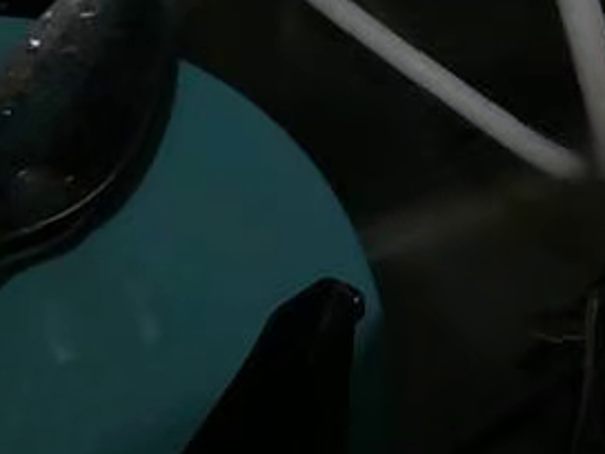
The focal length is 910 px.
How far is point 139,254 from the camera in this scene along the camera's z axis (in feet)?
0.604

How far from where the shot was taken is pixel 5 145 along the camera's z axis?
187 mm

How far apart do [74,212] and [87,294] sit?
0.053ft

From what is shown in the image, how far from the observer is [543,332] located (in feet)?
1.483

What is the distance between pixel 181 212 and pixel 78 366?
0.118 feet

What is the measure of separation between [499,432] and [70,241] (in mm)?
289

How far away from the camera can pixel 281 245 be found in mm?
173

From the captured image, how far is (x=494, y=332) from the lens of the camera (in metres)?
0.453

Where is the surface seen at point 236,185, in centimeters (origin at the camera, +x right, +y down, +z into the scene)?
(-1.3, -0.9, 18.5)

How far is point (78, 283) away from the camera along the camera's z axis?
0.600 ft

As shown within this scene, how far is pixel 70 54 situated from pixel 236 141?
0.041 meters

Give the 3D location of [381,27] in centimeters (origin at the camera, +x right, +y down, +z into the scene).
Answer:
(3.0, -7.6, 33.8)

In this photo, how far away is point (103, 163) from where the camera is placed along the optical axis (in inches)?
7.28

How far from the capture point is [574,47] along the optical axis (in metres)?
0.243

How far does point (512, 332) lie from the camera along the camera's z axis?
453 mm

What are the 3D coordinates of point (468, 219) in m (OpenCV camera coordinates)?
(0.090, -0.005, 0.485)
